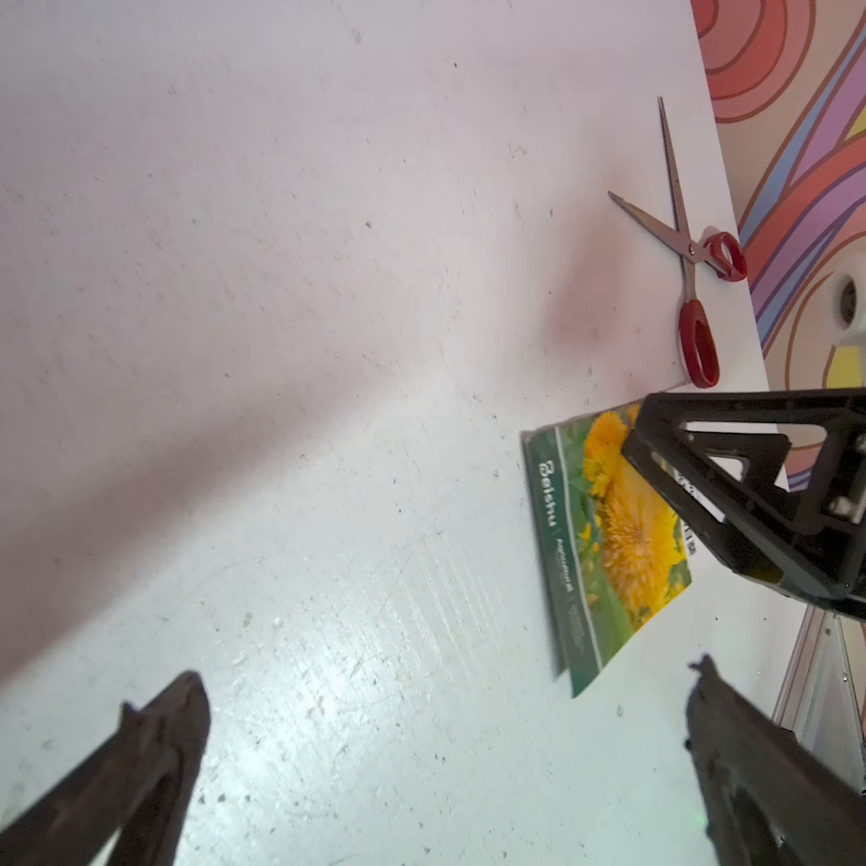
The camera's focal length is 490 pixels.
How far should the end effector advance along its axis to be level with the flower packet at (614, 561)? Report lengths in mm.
Around 133 mm
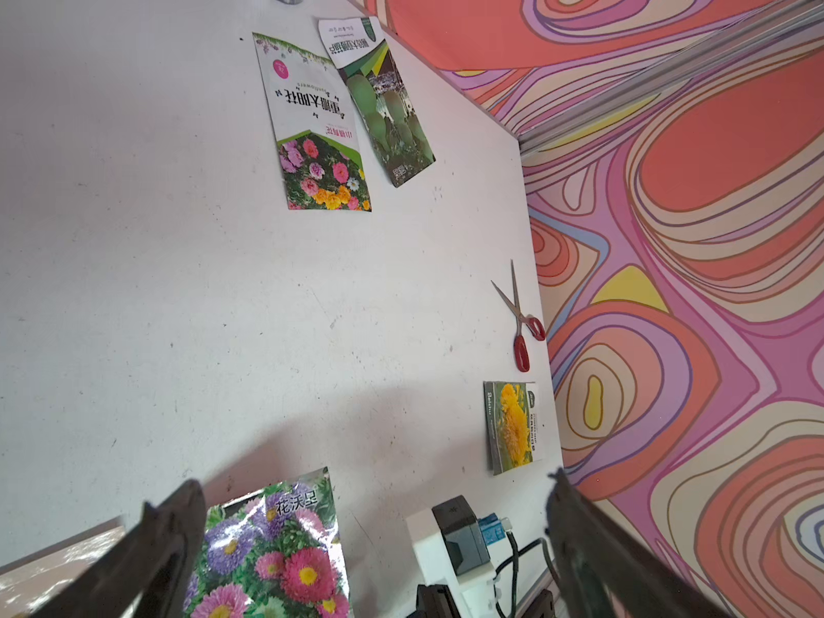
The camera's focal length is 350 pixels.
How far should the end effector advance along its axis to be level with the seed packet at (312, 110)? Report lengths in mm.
Around 315 mm
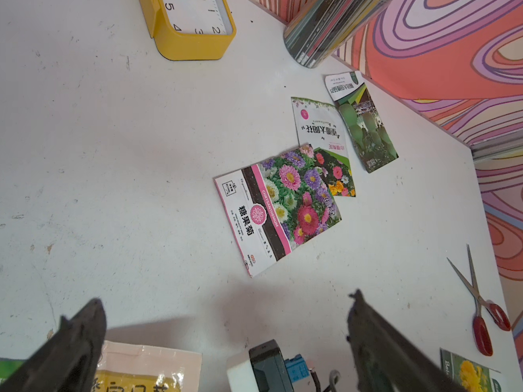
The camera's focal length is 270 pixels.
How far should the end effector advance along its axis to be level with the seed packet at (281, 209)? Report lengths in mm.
Around 223 mm
